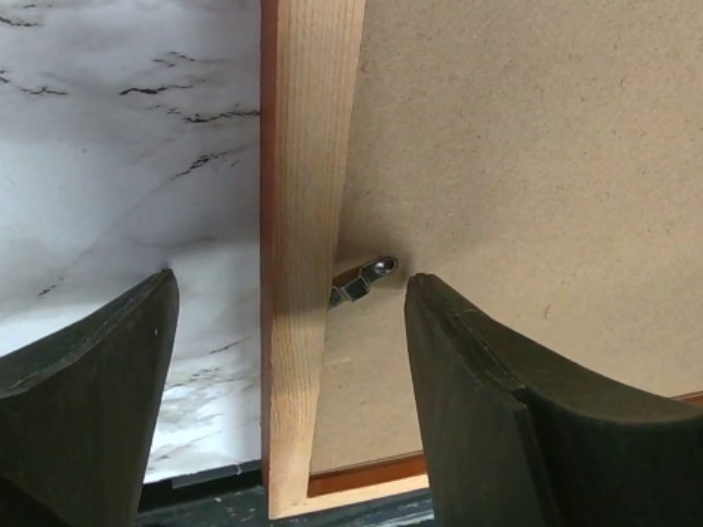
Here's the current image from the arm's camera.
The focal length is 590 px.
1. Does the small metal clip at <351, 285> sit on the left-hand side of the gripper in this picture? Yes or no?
No.
